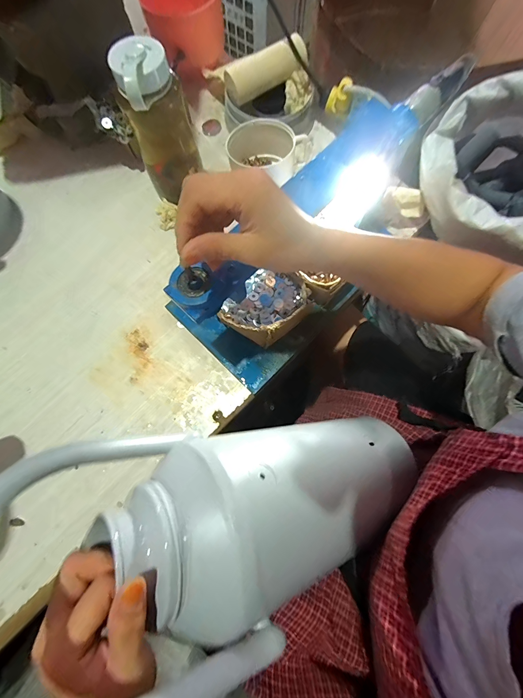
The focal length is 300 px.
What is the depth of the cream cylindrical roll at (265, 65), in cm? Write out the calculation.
Edge pixels: (225, 90), (306, 47)
Physical size: about 15.9 cm
Size in pixels = sqrt((306 - 225)^2 + (90 - 47)^2) = 92 px
Depth = focal length * physical size / size in pixels = 300 * 15.9 / 92 = 51.8 cm
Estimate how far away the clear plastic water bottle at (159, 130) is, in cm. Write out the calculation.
Edge pixels: (112, 44), (178, 201)
Physical size: about 24.8 cm
Size in pixels = sqrt((178 - 112)^2 + (201 - 44)^2) = 170 px
Depth = focal length * physical size / size in pixels = 300 * 24.8 / 170 = 43.8 cm
